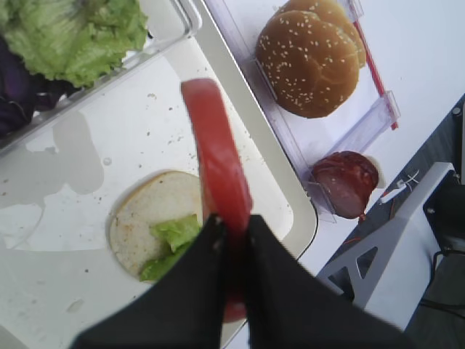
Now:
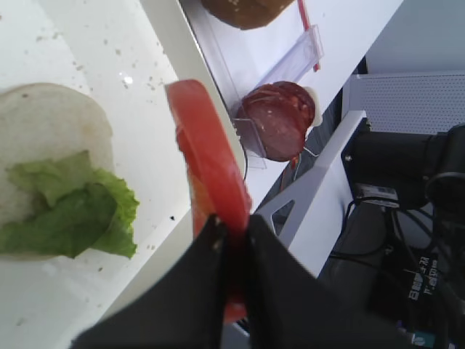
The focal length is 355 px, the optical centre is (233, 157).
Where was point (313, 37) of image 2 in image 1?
[388, 101]
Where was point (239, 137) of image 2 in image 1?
[309, 197]
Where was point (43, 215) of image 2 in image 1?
[168, 257]
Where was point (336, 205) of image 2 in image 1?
[421, 254]
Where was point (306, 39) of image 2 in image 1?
[381, 104]
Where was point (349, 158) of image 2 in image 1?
[432, 210]
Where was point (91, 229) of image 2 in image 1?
hidden
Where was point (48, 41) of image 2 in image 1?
[175, 143]
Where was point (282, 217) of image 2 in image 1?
[367, 261]
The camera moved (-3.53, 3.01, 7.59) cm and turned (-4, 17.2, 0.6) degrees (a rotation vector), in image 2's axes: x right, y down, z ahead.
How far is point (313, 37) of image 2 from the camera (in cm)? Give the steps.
Same point in image 1: (388, 101)
Lens distortion: small
With the camera's turn undone = (388, 101) rotated by (4, -17.2, -0.6) degrees = (273, 80)
Parallax in y = 80 - 37 = 43 px
Pixels from centre = 80 - 157 = -77 px
Depth = (focal length * move down - pixels from centre * move ahead) / parallax = (355 * 3.01 - (-77) * 7.59) / 43 = (1068.55 - (-584.43)) / 43 = 1652.98 / 43 = 38.4 cm
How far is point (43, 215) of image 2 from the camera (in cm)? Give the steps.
Same point in image 1: (168, 257)
Lens distortion: small
With the camera's turn undone = (168, 257) rotated by (4, -17.2, -0.6) degrees = (51, 241)
Parallax in y = 241 - 215 = 26 px
Pixels from centre = 241 - 157 = 84 px
Depth = (focal length * move down - pixels from centre * move ahead) / parallax = (355 * 3.01 - 84 * 7.59) / 26 = (1068.55 - 637.56) / 26 = 430.99 / 26 = 16.6 cm
